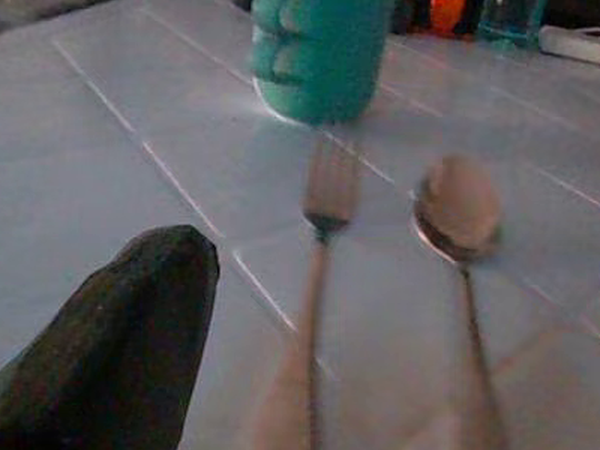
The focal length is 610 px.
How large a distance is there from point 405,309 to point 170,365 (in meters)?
0.143

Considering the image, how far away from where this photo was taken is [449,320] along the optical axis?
21.2 cm

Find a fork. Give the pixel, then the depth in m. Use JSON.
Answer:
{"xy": [303, 312], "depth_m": 0.205}

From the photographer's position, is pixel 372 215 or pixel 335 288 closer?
pixel 335 288

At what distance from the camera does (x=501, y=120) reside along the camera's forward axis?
423mm

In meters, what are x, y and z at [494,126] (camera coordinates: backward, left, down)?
(-0.407, -0.132, -0.067)

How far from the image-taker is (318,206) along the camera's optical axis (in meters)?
0.271

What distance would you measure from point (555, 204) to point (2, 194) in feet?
0.839

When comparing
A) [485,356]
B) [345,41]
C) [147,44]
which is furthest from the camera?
[147,44]

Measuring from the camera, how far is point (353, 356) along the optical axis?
0.190m

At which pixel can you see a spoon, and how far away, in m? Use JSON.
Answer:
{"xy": [465, 270], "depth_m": 0.241}

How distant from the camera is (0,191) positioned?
247 millimetres

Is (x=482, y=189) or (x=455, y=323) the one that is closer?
(x=455, y=323)

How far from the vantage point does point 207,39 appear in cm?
50.2

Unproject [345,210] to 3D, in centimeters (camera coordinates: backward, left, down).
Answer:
(-27.1, -2.1, -0.7)

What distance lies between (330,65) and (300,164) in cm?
6.6

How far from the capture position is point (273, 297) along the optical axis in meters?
0.210

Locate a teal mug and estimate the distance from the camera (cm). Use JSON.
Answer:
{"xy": [320, 35], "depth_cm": 32.8}

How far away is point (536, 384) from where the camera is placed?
0.618 ft

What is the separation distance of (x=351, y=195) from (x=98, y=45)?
258 mm
